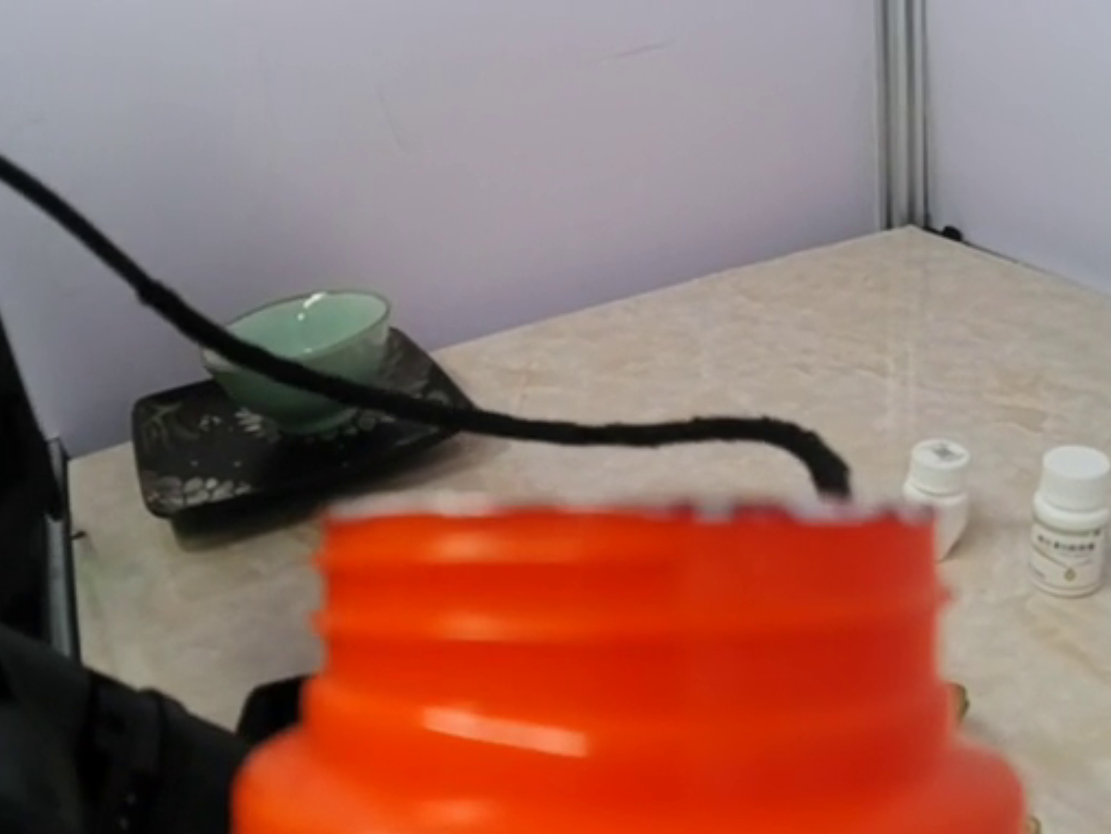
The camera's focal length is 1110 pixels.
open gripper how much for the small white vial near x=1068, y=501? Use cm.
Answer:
3.1 cm or so.
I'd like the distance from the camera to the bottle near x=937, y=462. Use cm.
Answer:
47.5 cm or so.
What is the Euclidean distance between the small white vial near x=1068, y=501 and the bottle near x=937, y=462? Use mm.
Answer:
Roughly 61 mm.
